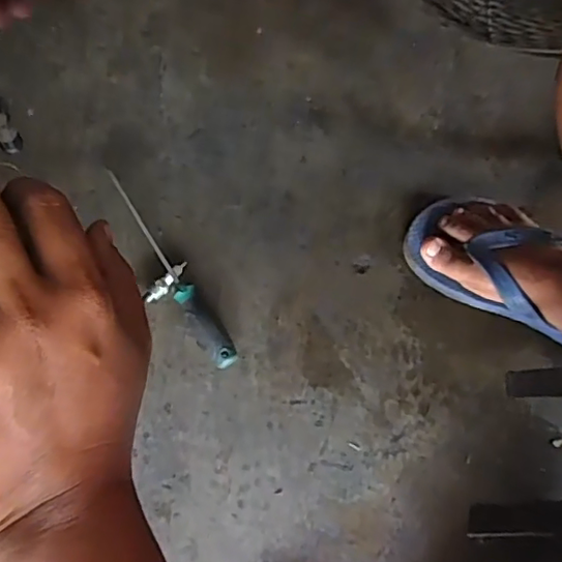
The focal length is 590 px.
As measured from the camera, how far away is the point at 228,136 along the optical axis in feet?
2.117

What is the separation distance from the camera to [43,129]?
0.620 m

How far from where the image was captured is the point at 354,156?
2.178 feet

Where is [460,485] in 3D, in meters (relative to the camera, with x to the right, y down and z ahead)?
(0.164, 0.192, 0.579)

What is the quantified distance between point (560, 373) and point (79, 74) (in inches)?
21.95

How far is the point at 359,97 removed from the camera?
26.74 inches

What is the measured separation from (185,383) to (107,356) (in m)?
0.355

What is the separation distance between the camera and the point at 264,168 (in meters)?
0.640

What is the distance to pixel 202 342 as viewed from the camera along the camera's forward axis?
555 mm

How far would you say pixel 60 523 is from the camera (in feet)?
0.669

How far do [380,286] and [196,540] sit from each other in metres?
0.303

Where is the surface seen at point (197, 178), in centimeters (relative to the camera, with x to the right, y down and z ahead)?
(-9.2, -10.9, 62.9)

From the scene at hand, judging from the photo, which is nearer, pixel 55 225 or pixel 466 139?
pixel 55 225

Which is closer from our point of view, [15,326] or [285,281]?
[15,326]

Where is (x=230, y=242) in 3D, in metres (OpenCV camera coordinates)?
(-0.055, -0.039, 0.612)

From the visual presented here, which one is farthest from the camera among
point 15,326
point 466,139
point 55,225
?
point 466,139

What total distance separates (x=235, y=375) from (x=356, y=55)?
15.55 inches

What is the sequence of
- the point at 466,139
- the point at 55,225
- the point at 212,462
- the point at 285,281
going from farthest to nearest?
the point at 466,139 → the point at 285,281 → the point at 212,462 → the point at 55,225

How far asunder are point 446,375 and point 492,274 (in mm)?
107

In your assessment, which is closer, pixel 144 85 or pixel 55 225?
pixel 55 225

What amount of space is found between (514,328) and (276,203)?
0.888 ft

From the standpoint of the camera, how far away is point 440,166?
2.236 feet

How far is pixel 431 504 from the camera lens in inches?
22.47
